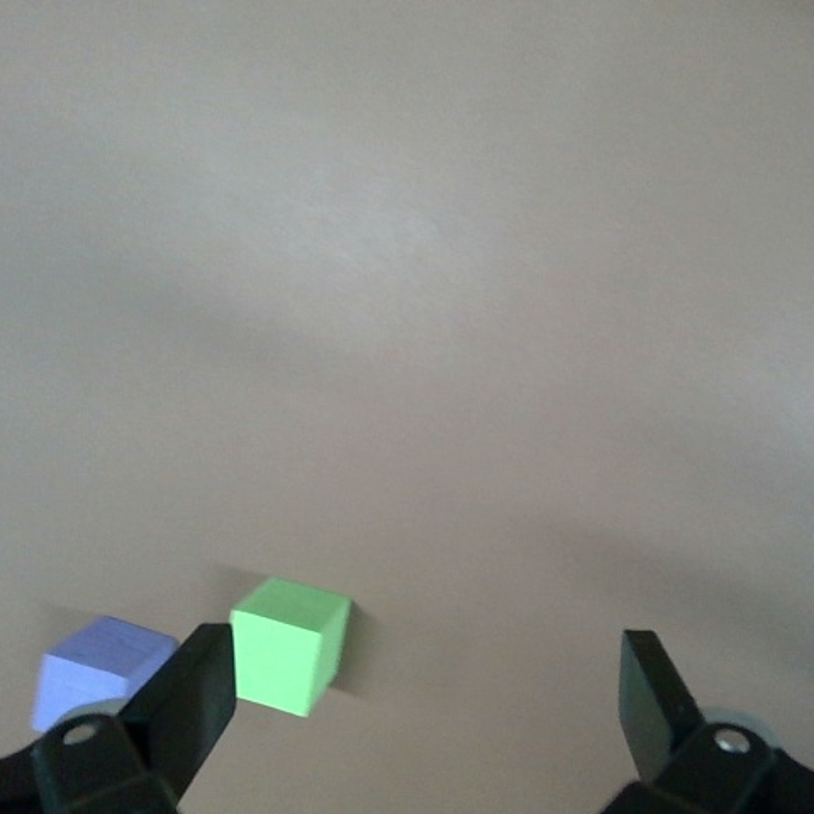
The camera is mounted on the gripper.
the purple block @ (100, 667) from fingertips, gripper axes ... left 24.3cm; down 13.5cm; forward 27.1cm
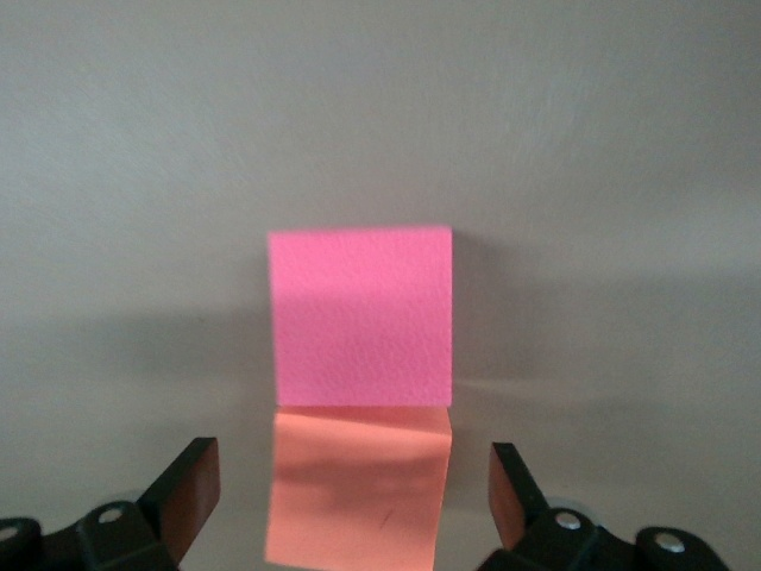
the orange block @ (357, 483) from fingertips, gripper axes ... right 0.1cm; down 0.2cm; back 0.9cm
